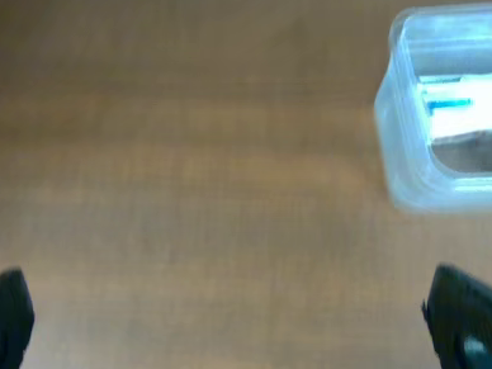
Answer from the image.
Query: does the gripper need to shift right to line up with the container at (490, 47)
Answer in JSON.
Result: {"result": true}
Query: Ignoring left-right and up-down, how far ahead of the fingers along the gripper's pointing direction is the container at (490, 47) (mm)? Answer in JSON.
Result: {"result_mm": 255}
